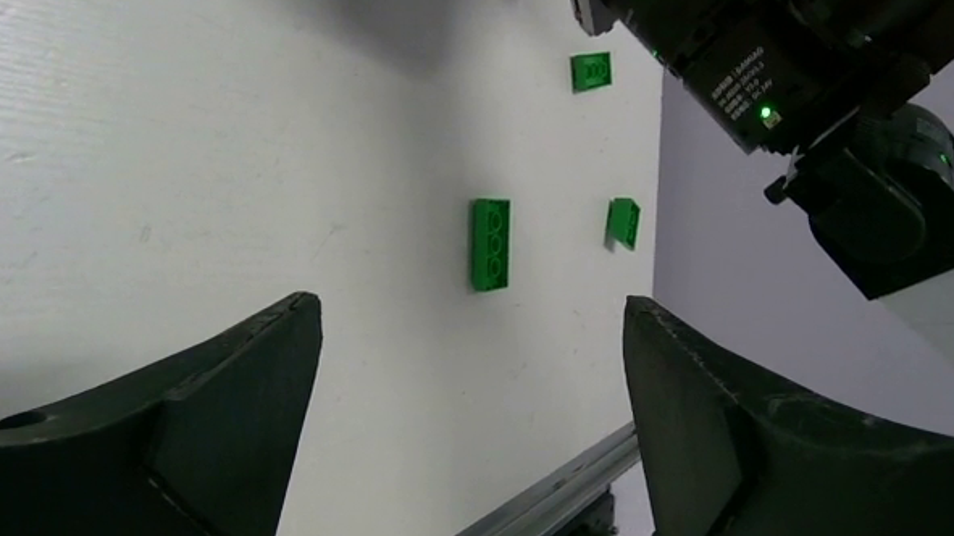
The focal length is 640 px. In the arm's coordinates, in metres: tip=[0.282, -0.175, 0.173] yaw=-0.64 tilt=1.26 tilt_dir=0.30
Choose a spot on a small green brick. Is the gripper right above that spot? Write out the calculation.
Small green brick: at (491, 213)
Spot straight below the gripper: (95, 281)
Offset right in the image ~ 0.255 m
Offset up in the image ~ 0.030 m
Image right, in the arm's axes = (cos(yaw), sin(yaw)) = (cos(-0.64), sin(-0.64)) = (0.802, -0.597)
Image up, in the arm's axes = (-sin(yaw), cos(yaw)) = (0.597, 0.802)
Move = offset right * image right + offset up * image up = 0.255 * (0.802, -0.597) + 0.030 * (0.597, 0.802) = (0.222, -0.128) m
Goal = tip + move = (0.282, -0.175) + (0.222, -0.128) = (0.504, -0.303) m
Length of the move = sqrt(0.222**2 + (-0.128)**2) = 0.256 m
Lined up (within 0.02 m)? 0.256 >= 0.02, so no
